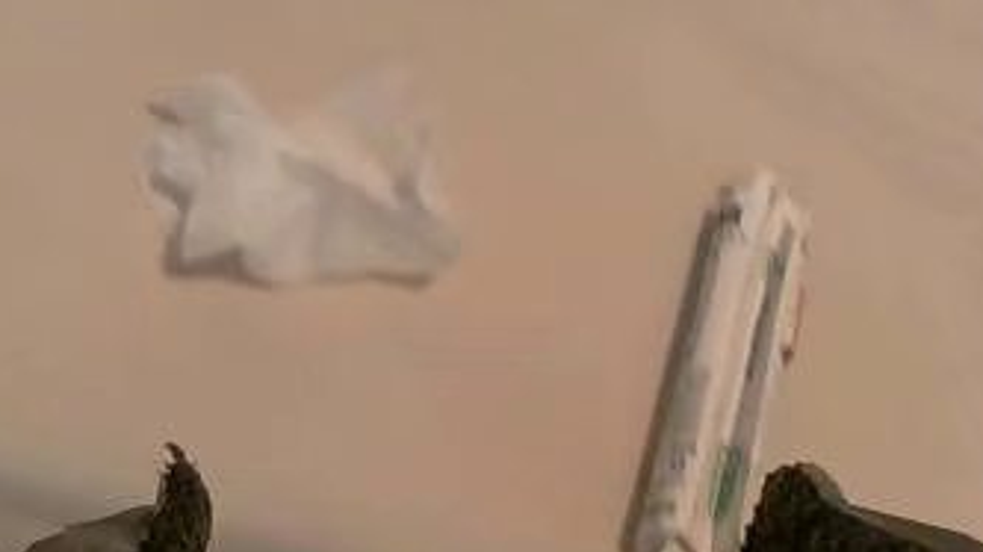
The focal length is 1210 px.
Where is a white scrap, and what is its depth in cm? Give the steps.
Pixel: (736, 335)
Edges: (671, 377), (769, 400)
Span in pixels = √((769 - 671)² + (400 - 377)²) = 101 px
Actual span ≈ 2.7 cm
Depth = focal length · actual span / span in pixels = 1210 · 2.7 / 101 = 32.3 cm
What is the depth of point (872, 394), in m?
0.347
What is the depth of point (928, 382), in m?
0.352
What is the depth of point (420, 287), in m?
0.338
